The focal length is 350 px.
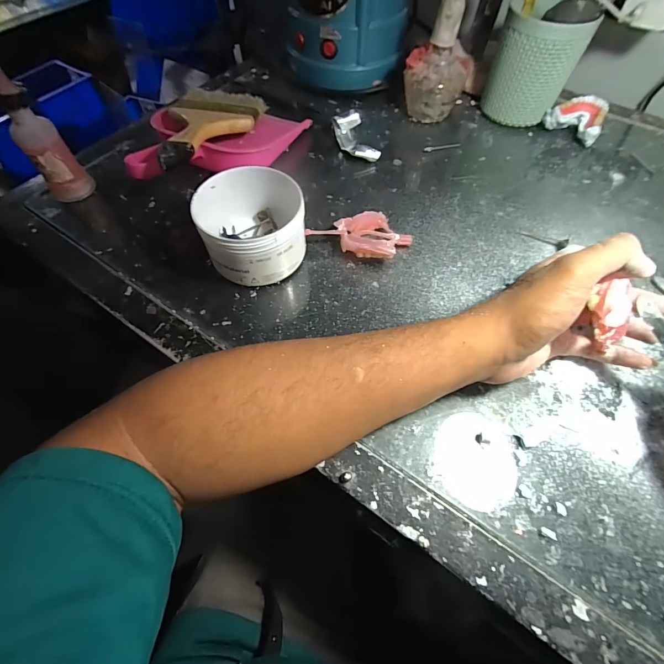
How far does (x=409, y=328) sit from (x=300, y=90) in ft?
1.47

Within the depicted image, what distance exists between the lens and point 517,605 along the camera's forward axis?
208 mm

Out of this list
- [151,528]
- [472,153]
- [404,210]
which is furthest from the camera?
[472,153]

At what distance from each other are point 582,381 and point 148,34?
86.0 centimetres

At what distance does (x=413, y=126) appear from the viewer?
0.46 metres

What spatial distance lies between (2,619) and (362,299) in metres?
0.27

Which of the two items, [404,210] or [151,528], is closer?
[151,528]

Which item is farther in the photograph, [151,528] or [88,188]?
[88,188]

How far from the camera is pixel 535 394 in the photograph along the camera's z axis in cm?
27.4

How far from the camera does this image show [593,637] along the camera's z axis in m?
0.20

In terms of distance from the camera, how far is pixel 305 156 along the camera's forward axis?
426 millimetres

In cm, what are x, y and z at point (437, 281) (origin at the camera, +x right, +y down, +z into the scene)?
(9.9, -4.8, 32.9)

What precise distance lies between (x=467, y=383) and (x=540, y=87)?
402mm

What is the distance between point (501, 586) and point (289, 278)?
0.905ft

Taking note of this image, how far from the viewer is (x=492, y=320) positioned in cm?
22.4

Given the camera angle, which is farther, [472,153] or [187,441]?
[472,153]

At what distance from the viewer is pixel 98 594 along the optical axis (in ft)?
0.47

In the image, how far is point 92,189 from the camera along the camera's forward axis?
0.39 m

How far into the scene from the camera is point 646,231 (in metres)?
0.36

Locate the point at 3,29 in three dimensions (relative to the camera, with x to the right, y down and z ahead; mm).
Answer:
(-612, -564, 653)

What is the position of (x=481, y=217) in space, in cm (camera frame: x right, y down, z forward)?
(16.0, -12.2, 37.3)

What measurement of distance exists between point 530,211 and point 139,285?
40.7 centimetres

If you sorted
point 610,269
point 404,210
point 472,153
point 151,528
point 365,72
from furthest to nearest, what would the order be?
1. point 365,72
2. point 472,153
3. point 404,210
4. point 610,269
5. point 151,528
